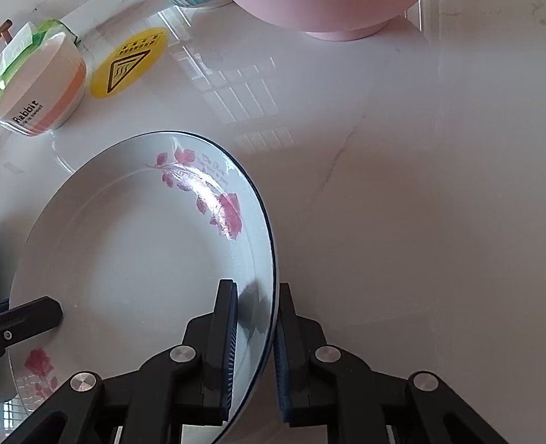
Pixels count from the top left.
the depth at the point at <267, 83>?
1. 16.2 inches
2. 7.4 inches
2
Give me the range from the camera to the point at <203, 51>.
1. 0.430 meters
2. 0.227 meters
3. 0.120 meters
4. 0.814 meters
2
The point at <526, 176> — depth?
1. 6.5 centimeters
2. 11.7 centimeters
2
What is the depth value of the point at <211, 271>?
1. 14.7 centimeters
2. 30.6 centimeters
1
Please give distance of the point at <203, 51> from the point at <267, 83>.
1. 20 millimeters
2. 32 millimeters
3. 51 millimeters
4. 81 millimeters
4
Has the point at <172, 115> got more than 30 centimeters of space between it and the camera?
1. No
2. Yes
1
